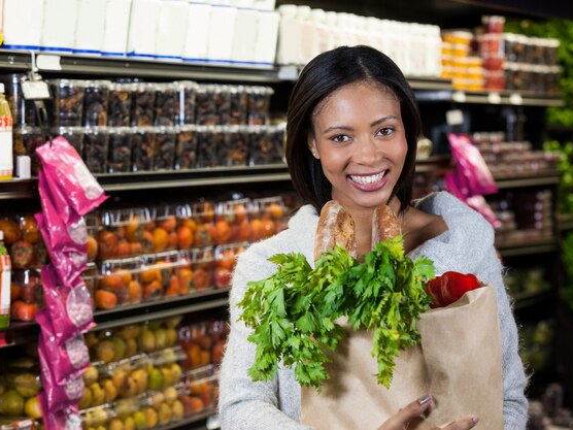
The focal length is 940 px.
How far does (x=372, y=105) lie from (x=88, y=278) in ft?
6.64

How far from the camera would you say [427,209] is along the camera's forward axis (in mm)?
2219

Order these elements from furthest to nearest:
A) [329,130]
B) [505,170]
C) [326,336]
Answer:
[505,170] → [329,130] → [326,336]

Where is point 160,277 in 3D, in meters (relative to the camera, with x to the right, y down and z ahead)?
(-0.53, 0.26, 3.94)

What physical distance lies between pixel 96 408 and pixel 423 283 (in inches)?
99.2

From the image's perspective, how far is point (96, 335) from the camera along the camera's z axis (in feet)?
12.4

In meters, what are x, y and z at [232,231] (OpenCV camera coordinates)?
(-0.25, 0.08, 4.33)

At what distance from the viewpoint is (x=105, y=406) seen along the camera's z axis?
148 inches

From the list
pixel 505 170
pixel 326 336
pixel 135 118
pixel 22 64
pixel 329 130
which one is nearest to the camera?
pixel 326 336

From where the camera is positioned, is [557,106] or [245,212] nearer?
[245,212]

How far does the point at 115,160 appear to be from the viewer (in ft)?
12.1

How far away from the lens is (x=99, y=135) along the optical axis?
360cm

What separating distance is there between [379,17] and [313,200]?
12.7 feet

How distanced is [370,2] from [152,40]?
7.61ft

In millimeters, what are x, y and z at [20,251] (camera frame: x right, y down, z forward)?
(-940, 127, 3324)

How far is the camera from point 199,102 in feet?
13.4

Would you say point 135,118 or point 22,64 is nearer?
point 22,64

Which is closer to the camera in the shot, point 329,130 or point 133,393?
point 329,130

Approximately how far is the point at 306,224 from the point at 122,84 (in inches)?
73.5

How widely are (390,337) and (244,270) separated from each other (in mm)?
627

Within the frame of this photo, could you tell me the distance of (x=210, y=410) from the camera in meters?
4.25

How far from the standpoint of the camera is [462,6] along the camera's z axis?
621 centimetres

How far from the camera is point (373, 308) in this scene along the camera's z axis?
1409 millimetres
